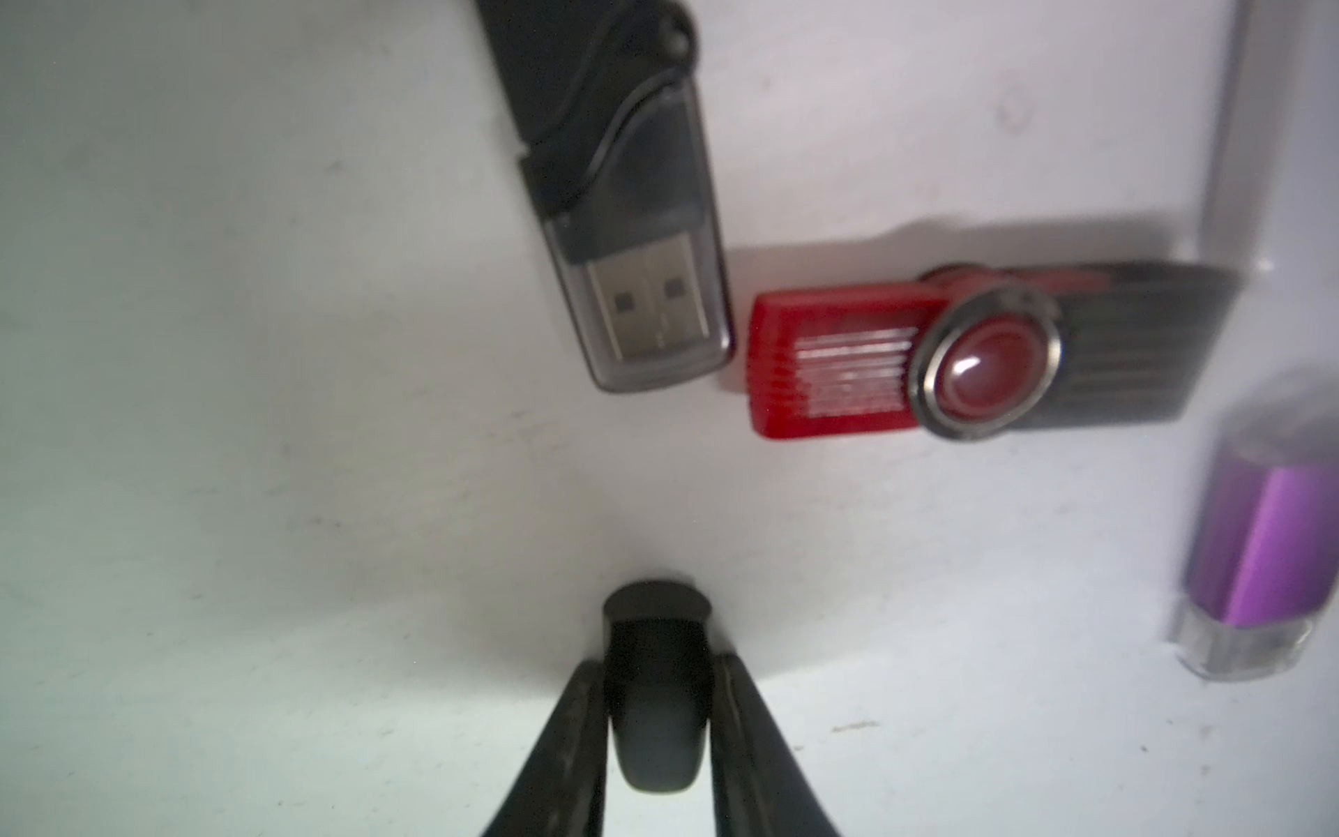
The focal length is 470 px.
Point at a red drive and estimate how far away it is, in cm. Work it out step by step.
Pixel: (969, 353)
Opposite edges: (992, 269), (995, 432)
Span in the image = sqrt((995 - 992)^2 + (432 - 269)^2) = 163 px
Real span: about 1.8 cm
Distance from the camera = focal length * real span / span in the image = 470 * 1.8 / 163 = 5.2 cm
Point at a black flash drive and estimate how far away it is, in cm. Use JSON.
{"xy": [593, 62], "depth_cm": 4.4}
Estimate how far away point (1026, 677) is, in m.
0.094
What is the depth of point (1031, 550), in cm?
7.9
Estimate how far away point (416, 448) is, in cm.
7.1
